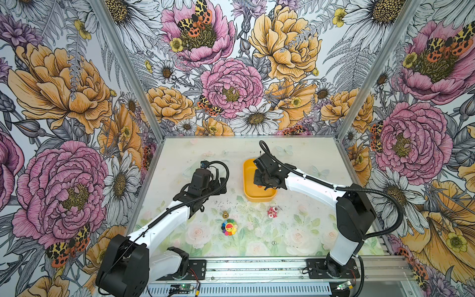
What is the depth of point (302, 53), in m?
0.89
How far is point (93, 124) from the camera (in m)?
0.71
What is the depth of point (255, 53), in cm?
88.6
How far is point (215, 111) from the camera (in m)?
1.13
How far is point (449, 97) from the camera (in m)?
0.62
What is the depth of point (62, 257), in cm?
59.1
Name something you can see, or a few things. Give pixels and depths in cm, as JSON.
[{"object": "pink red small toy", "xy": [272, 212], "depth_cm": 86.4}, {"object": "rainbow flower toy", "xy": [229, 226], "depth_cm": 85.1}]
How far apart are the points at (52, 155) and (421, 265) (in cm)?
132.3
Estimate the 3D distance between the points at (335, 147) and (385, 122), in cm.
35.0
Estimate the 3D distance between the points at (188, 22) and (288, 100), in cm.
61.7
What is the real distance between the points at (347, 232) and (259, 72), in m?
0.79
